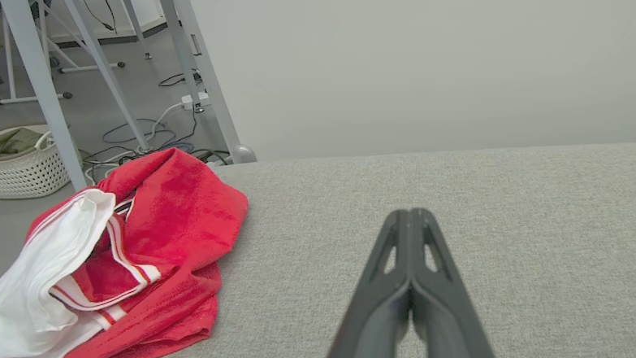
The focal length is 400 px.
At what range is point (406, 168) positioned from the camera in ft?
1.381

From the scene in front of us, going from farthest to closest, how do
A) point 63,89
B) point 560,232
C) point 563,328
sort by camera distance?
1. point 63,89
2. point 560,232
3. point 563,328

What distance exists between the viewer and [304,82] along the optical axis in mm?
690

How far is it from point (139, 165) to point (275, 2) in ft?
1.216

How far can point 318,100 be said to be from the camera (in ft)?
2.303

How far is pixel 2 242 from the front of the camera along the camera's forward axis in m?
1.122

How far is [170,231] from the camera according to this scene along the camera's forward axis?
1.159 ft

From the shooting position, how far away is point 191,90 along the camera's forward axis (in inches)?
67.75

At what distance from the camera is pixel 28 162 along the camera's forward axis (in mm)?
1223

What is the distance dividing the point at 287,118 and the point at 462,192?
44.2cm

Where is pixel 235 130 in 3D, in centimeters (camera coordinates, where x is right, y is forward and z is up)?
(-15.0, 79.0, 9.0)

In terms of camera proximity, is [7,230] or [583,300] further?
[7,230]

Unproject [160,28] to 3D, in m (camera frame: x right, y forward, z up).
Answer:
(-1.006, 2.827, 0.973)

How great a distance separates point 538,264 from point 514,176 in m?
0.125

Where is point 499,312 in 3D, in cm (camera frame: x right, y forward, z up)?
(12.0, 24.4, -8.9)

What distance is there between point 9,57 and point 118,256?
2274mm

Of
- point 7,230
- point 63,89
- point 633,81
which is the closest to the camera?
point 633,81

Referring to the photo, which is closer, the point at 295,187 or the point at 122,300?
the point at 122,300

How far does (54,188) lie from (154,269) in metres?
1.166

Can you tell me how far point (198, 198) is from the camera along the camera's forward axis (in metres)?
0.362

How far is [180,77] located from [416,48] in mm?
1692

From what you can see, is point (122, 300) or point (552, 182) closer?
point (122, 300)

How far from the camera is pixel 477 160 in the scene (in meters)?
0.408
